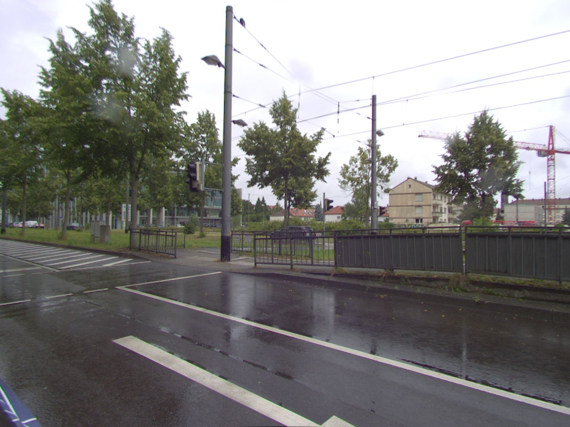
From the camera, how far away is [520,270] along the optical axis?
6.08 metres

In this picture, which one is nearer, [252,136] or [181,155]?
[252,136]

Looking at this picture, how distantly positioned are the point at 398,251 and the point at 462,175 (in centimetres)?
2456

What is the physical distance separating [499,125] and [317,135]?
14519 mm

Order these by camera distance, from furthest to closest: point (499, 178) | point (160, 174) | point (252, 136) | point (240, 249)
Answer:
point (160, 174) → point (499, 178) → point (252, 136) → point (240, 249)

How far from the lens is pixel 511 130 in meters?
25.9

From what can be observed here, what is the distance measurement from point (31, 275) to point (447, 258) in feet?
29.8

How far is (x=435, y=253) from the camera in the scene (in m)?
7.01

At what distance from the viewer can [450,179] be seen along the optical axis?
91.7ft

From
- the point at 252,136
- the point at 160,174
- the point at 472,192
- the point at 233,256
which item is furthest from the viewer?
the point at 160,174

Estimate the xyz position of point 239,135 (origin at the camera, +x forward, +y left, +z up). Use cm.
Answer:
(2445, 315, 525)

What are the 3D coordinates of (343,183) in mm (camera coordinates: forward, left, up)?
(36557, -6020, 3054)

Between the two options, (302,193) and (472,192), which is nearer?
(472,192)

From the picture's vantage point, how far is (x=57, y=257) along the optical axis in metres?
11.8

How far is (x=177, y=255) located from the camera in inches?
468

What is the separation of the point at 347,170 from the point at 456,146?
1008 cm

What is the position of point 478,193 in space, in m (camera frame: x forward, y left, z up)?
(27.49, -14.93, 1.49)

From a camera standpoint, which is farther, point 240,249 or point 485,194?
point 485,194

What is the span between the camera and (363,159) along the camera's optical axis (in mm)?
35588

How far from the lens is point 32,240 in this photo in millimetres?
20323

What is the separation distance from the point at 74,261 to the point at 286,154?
1459 cm

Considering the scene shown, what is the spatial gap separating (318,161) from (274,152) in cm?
326

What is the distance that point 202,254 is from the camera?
11860mm
